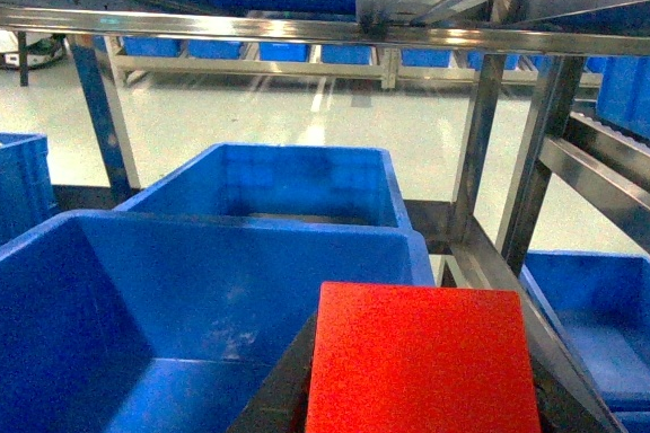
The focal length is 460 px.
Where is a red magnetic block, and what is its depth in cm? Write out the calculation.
Location: (422, 388)
Opposite edges: (312, 381), (532, 381)
Size in pixels = 532 - 312 = 220 px
True size: about 3.5 cm
Depth = focal length * true size / size in pixels = 460 * 3.5 / 220 = 7.3 cm
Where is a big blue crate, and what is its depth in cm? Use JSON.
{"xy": [141, 326], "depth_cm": 49.2}
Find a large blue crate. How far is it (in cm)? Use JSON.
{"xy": [344, 185], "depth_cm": 88.1}
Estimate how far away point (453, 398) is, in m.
0.066
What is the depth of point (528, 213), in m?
0.851
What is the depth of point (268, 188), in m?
0.883
